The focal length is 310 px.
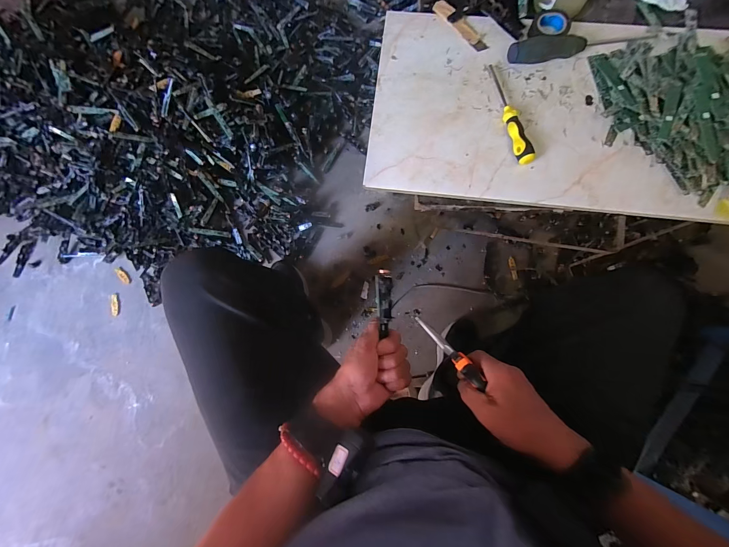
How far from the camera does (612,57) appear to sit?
0.429 m

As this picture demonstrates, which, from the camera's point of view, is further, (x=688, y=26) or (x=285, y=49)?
(x=285, y=49)

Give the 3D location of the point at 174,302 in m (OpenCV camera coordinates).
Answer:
(-0.222, 0.034, 0.358)

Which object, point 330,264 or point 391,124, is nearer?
point 391,124

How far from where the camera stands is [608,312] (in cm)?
38.3

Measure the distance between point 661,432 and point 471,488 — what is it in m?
0.559

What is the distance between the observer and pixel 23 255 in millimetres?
848

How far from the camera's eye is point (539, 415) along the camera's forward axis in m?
0.303

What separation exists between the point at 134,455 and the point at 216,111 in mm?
860

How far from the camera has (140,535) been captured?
71.1 centimetres

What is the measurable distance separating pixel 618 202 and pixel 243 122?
82.1cm

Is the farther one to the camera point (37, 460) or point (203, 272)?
point (37, 460)

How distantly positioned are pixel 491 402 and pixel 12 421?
1.130 m

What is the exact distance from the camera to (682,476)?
0.647 meters

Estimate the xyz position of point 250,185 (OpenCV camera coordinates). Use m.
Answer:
(-0.319, -0.245, 0.853)

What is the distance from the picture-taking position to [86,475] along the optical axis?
0.738m

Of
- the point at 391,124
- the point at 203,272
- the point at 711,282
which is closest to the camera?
the point at 203,272

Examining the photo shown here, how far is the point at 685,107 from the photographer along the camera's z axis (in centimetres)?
38.6

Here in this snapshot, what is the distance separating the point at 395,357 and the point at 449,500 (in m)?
0.144

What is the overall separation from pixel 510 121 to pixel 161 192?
2.625 feet

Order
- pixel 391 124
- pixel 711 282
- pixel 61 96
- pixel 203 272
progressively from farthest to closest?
pixel 711 282 > pixel 61 96 > pixel 391 124 > pixel 203 272

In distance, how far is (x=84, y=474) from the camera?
29.13 inches

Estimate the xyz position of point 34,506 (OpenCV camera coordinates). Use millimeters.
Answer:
(-785, 554, 729)
